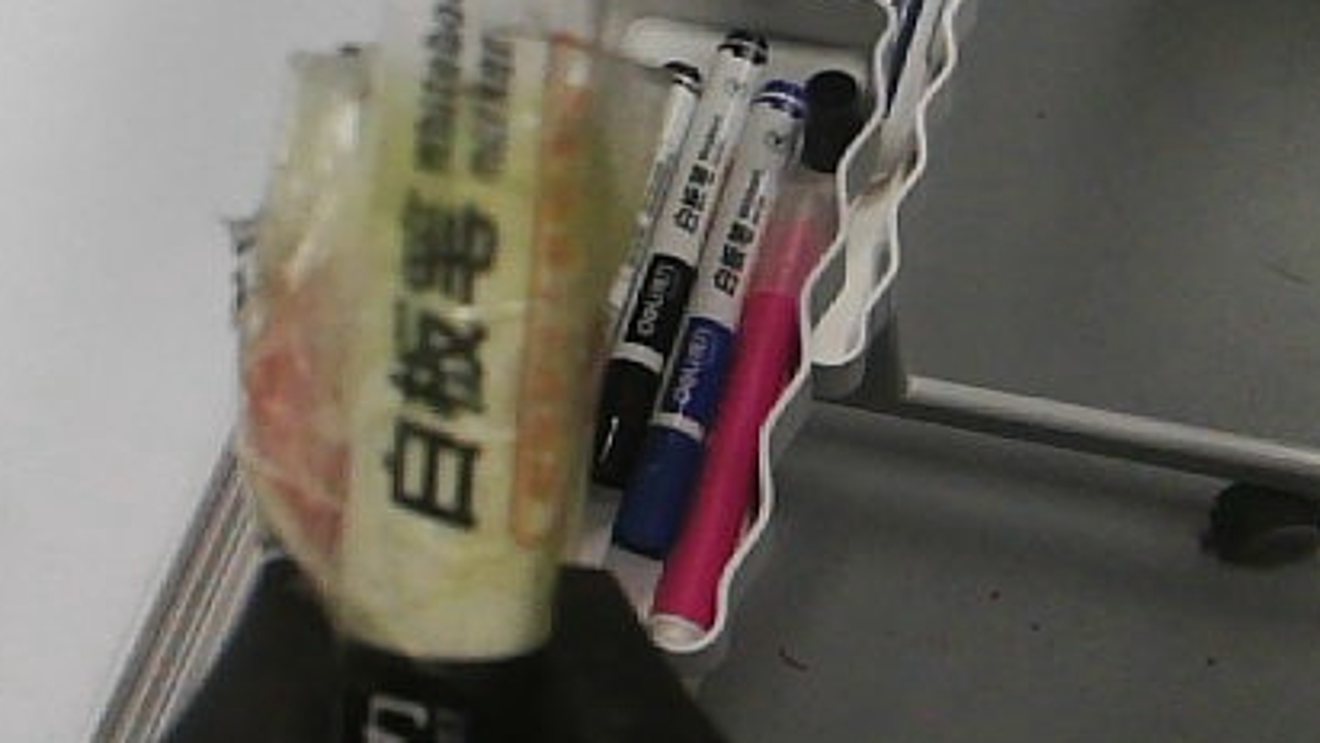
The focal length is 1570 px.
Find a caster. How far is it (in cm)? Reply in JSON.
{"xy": [1247, 520], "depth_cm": 99.8}
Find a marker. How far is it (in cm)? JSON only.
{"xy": [488, 171], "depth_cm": 9.4}
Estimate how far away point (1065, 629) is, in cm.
101.7
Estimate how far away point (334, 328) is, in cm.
9.9
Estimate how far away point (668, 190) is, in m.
0.444
